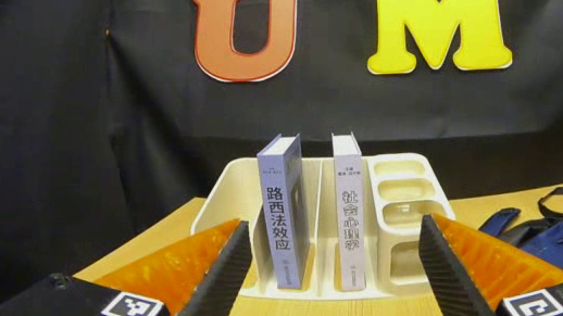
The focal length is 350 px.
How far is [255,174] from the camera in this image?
593 mm

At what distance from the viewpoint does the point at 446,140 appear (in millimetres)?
679

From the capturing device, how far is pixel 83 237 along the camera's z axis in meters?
0.803

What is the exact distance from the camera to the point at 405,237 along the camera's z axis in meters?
0.375

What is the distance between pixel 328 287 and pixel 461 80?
0.542 metres

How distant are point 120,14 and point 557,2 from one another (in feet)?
3.641

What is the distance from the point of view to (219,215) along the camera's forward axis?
49.6cm

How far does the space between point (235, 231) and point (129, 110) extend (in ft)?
2.708

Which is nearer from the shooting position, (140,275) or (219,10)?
(140,275)

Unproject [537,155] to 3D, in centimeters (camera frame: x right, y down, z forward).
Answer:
(57.4, 3.0, 63.3)

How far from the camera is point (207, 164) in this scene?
2.792ft

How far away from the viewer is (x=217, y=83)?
790mm

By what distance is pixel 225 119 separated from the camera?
806mm

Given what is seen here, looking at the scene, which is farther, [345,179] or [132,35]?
[132,35]

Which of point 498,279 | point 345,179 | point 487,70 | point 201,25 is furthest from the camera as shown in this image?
point 201,25

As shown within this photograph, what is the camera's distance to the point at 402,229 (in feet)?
1.260

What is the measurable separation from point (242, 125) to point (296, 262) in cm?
45.2

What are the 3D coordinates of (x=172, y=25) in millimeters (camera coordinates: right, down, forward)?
(-290, -359, 782)

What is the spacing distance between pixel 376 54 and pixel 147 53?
575 millimetres

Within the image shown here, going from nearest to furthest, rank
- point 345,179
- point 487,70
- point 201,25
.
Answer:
point 345,179, point 487,70, point 201,25

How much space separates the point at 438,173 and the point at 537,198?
0.250 metres

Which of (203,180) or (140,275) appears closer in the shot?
(140,275)

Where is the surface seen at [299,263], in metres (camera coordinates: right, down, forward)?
(0.018, 0.164, 0.448)
